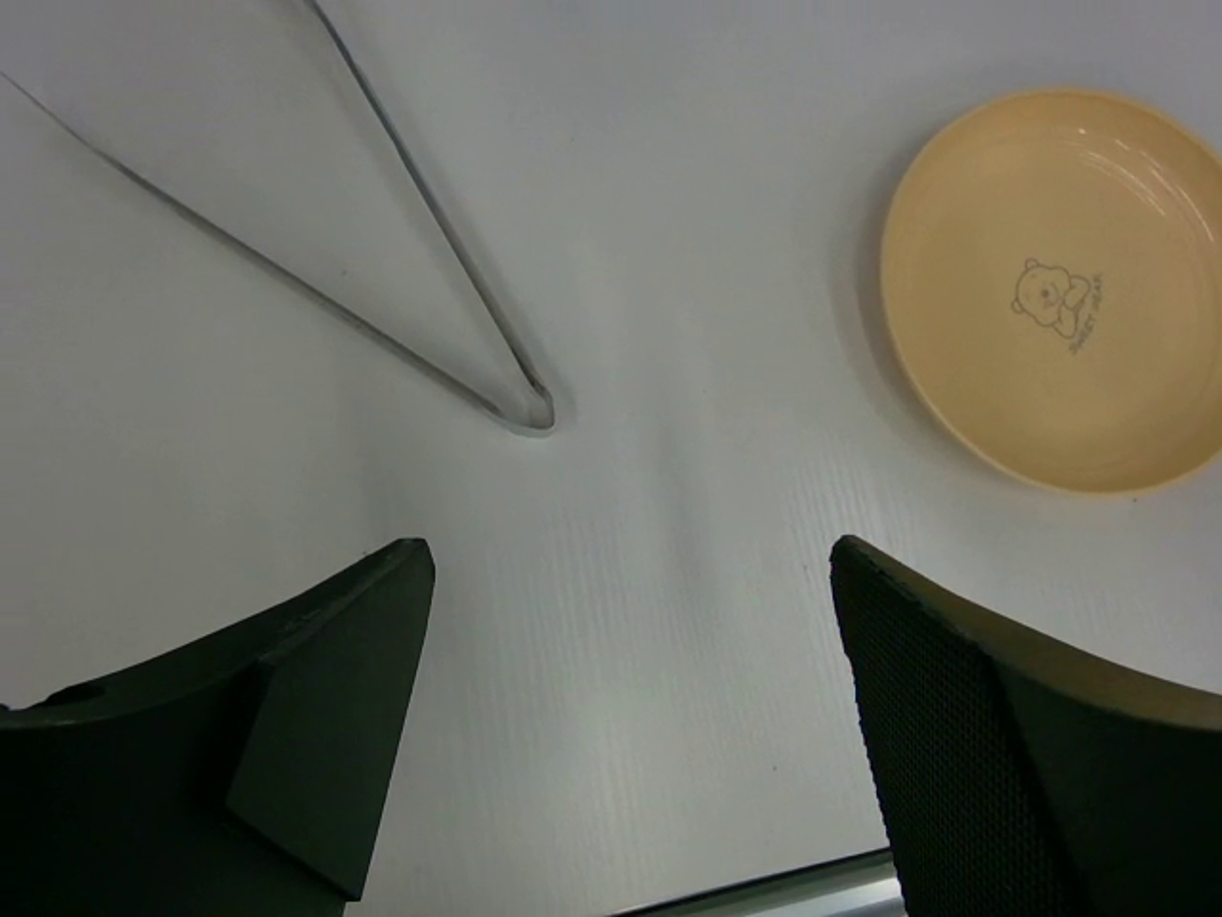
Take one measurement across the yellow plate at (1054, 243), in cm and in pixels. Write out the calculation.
True span: about 19.2 cm
Opposite edges: (1052, 92), (1052, 486)
Span in the image = 486 - 92 = 394 px
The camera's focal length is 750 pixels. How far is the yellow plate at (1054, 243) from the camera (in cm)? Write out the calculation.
Depth = focal length * true span / span in the image = 750 * 19.2 / 394 = 36.5 cm
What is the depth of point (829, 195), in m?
0.368
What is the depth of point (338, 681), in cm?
10.6
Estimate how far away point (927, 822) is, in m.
0.102
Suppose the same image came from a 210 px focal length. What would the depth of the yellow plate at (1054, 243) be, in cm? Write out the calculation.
Depth = focal length * true span / span in the image = 210 * 19.2 / 394 = 10.2 cm
